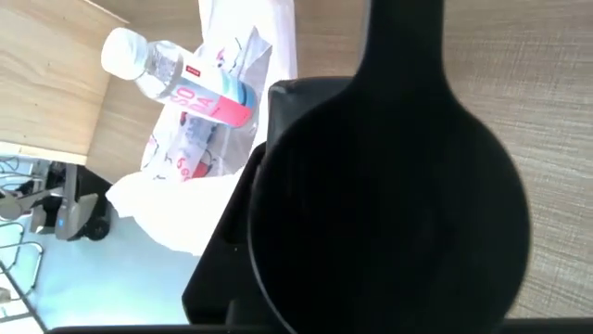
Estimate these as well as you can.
1. Is distance camera to the spot at (172, 115) smaller than 980mm?
a. Yes
b. No
a
2. How far away from the viewer does the spot at (504, 134) sit?
a. 225mm
b. 122mm
a
3. Which sits further from the lens, the spot at (157, 160) or the spot at (163, 204)?
a. the spot at (157, 160)
b. the spot at (163, 204)
a
